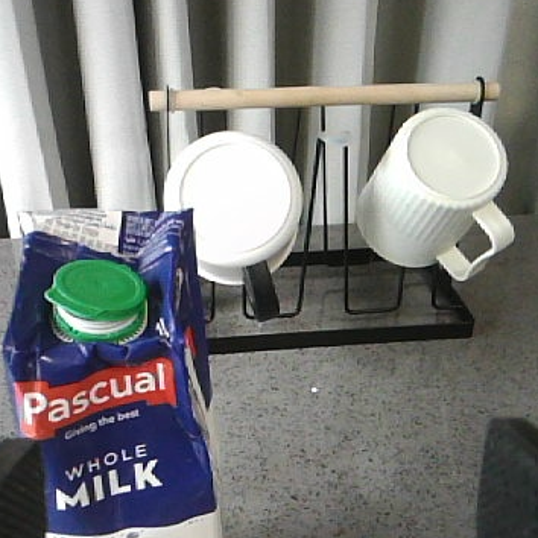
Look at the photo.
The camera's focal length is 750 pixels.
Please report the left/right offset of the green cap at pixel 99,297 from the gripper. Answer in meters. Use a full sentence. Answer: The lateral move that lines the hand up with the green cap at pixel 99,297 is 0.056 meters left.
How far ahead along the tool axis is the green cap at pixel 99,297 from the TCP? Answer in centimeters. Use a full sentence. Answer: In the pointing direction, the distance still to close between the jaws and the green cap at pixel 99,297 is 13.1 centimeters.
